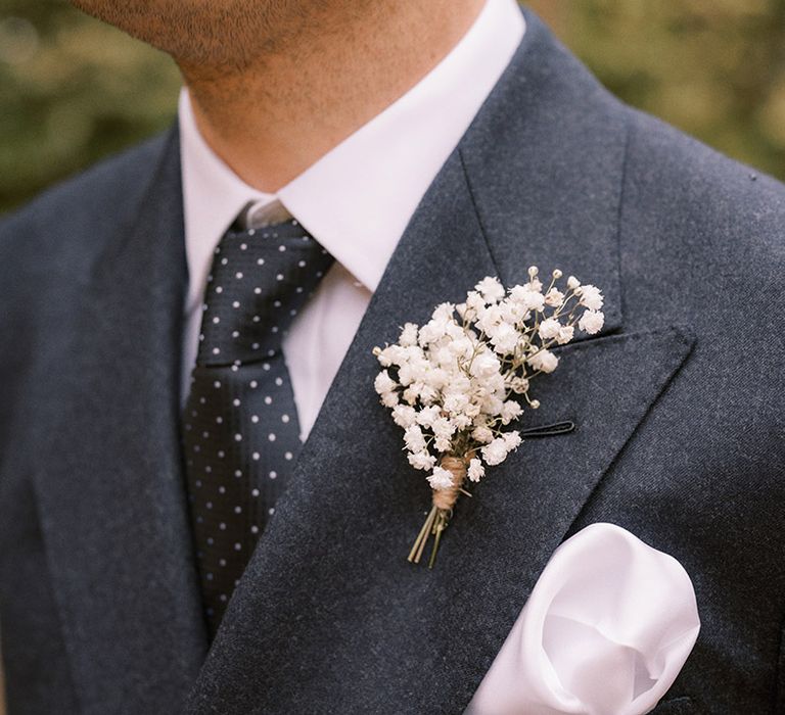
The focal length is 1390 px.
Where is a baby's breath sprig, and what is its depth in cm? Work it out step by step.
Pixel: (475, 380)
Edges: (410, 560), (557, 270)
Size in pixels = sqrt((557 - 410)^2 + (560 - 270)^2) = 325 px
Physical size: about 10.8 cm
Distance from the camera = focal length * physical size / size in pixels = 1390 * 10.8 / 325 = 46.2 cm
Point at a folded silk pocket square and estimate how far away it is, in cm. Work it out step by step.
Pixel: (595, 632)
Edges: (468, 714), (681, 565)
Size in pixels = sqrt((681 - 468)^2 + (714 - 565)^2) = 260 px
Physical size: about 8.4 cm
Distance from the camera = focal length * physical size / size in pixels = 1390 * 8.4 / 260 = 44.9 cm
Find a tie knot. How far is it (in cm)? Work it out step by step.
Pixel: (258, 291)
Edges: (210, 364), (301, 226)
Size in pixels = sqrt((301 - 210)^2 + (364 - 226)^2) = 165 px
Physical size: about 6.1 cm
Distance from the camera = focal length * physical size / size in pixels = 1390 * 6.1 / 165 = 51.4 cm
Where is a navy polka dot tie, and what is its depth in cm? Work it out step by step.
Pixel: (243, 397)
Edges: (213, 633), (271, 226)
Size in pixels = sqrt((271 - 213)^2 + (633 - 226)^2) = 411 px
Physical size: about 15.3 cm
Distance from the camera = focal length * physical size / size in pixels = 1390 * 15.3 / 411 = 51.7 cm
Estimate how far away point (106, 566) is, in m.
0.540
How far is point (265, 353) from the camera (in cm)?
51.7
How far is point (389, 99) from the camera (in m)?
0.520
